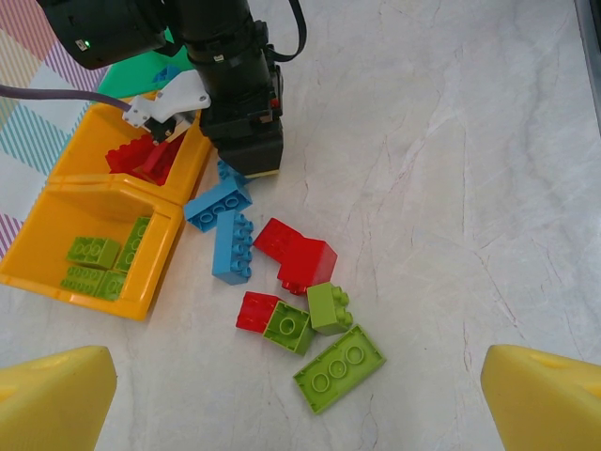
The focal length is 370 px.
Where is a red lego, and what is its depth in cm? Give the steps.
Pixel: (300, 254)
Edges: (283, 259), (331, 275)
Apparent size = √((331 - 283)² + (275 - 259)²) = 51 px
Actual size ≈ 4.2 cm
Depth = focal length · actual size / apparent size = 370 · 4.2 / 51 = 30.5 cm
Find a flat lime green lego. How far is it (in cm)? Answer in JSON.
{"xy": [338, 368], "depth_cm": 26.8}
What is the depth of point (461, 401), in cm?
23.4
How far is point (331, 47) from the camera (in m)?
0.44
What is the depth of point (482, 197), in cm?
28.7
